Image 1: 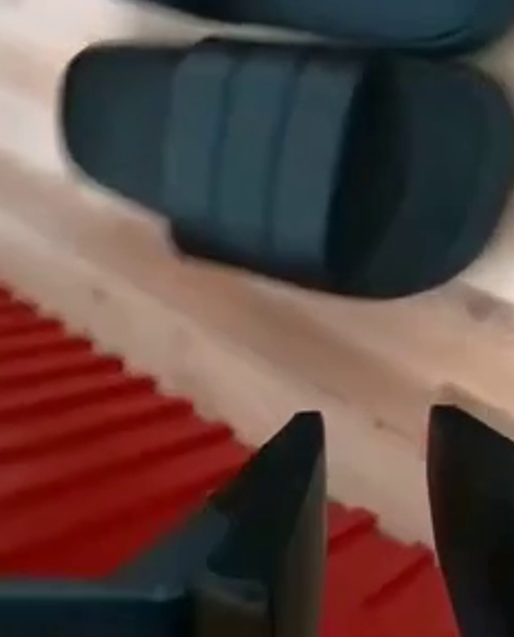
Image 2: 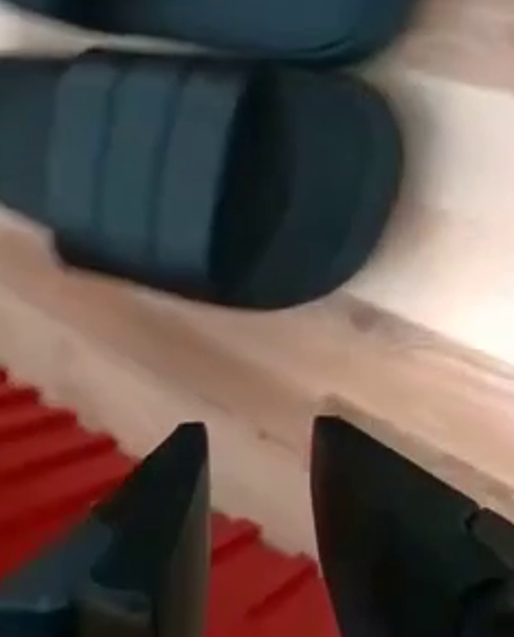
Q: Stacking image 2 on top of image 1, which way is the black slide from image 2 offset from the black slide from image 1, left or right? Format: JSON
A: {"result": "left"}
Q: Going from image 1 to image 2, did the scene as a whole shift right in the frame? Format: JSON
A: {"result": "no"}
